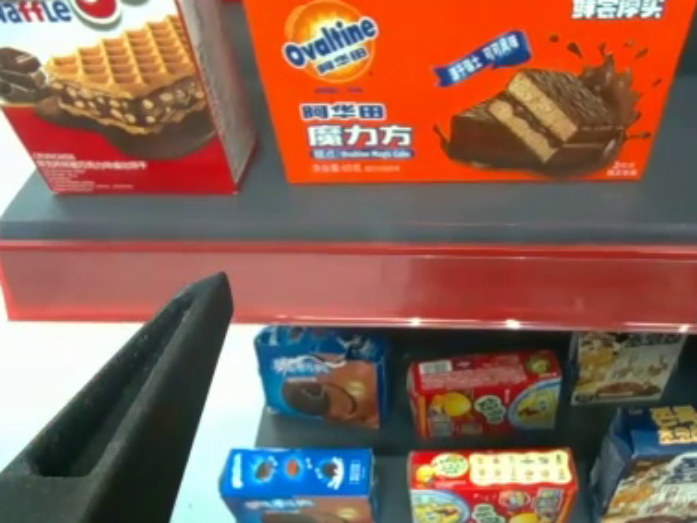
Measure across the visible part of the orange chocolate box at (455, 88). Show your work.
Physical size ≈ 16.5 cm
Edge pixels: (267, 88), (668, 88)
Apparent size = 668 − 267 = 401 px
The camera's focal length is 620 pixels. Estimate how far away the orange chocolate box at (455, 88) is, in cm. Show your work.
Depth = focal length × physical size / apparent size = 620 × 16.5 / 401 = 25.5 cm
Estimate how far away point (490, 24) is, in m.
0.229
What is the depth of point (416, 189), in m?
0.285
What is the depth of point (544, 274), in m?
0.269
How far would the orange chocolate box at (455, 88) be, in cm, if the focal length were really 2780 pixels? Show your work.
Depth = focal length × physical size / apparent size = 2780 × 16.5 / 401 = 114.4 cm
